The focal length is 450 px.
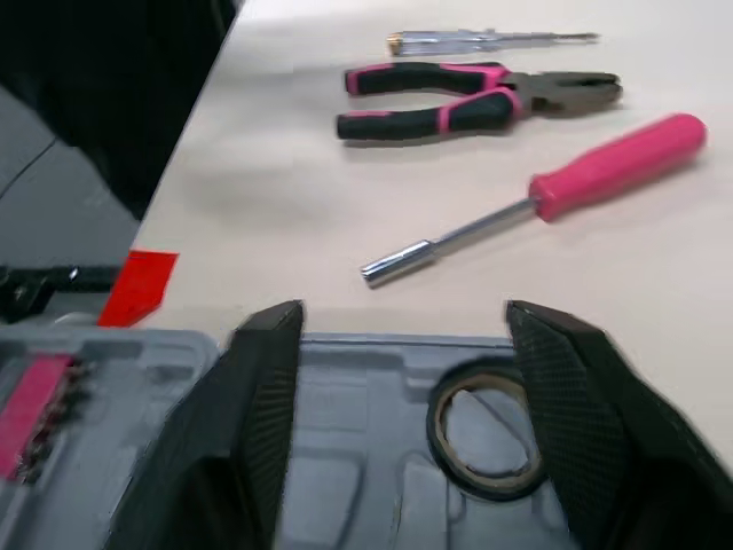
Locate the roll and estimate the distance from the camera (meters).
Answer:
[441, 426], 0.146 meters

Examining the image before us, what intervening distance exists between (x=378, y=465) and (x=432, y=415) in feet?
0.079

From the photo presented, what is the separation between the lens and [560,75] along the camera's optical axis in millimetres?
232

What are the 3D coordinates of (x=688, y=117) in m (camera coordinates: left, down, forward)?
(-0.142, -0.070, 0.194)

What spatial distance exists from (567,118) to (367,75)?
11.4 centimetres

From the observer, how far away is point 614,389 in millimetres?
66

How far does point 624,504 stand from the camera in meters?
0.061

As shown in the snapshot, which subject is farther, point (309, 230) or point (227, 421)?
point (309, 230)

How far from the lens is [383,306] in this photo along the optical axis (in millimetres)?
184

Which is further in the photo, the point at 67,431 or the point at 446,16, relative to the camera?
the point at 446,16

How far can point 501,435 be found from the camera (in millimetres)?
142

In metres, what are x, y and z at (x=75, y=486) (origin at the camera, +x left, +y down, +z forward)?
(0.106, 0.076, 0.159)

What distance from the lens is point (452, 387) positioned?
15.3cm

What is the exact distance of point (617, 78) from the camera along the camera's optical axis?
22.3 centimetres

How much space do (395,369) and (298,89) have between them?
0.200m

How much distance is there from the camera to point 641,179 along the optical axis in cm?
19.8

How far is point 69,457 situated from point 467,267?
0.171 m

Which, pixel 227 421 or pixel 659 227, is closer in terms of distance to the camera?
pixel 227 421
